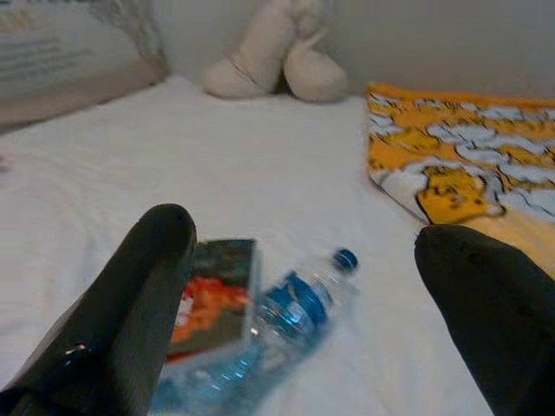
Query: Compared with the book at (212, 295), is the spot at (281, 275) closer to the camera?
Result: Nope
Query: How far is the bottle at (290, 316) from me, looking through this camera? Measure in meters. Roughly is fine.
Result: 0.30 meters
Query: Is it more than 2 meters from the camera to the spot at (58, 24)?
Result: Nope
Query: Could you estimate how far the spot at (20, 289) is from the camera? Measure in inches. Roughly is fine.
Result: 15 inches
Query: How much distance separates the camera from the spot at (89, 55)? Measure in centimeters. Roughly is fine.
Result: 101 centimeters
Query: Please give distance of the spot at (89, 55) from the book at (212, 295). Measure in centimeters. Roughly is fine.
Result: 98 centimeters
